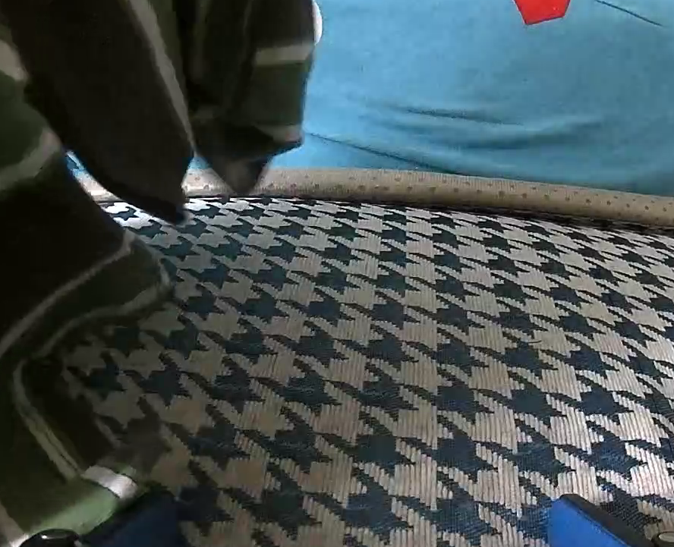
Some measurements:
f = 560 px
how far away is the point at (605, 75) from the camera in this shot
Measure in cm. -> 26.5cm.
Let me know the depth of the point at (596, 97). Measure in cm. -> 27.0cm.
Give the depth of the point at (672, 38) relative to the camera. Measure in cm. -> 25.3cm.
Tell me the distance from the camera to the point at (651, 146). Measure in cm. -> 26.8cm.
